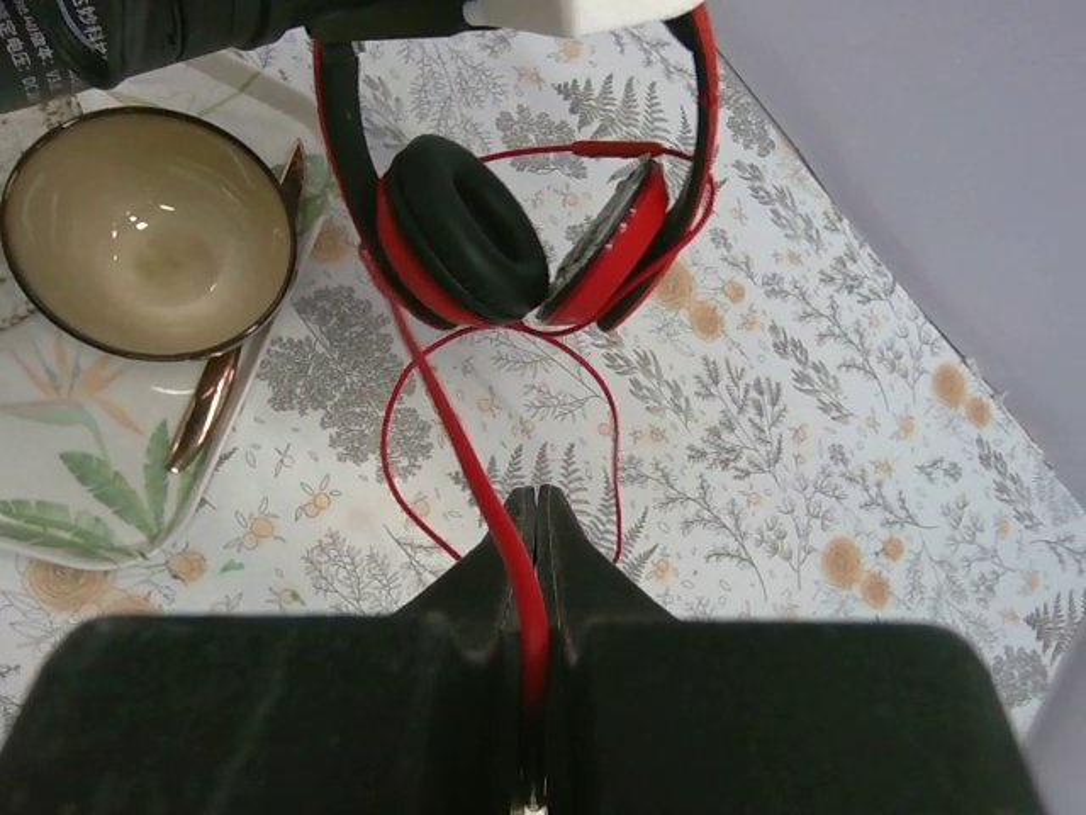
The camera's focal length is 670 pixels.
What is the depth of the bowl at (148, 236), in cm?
34.0
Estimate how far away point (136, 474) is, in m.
0.371
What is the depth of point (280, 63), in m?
0.431
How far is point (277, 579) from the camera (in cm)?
39.3
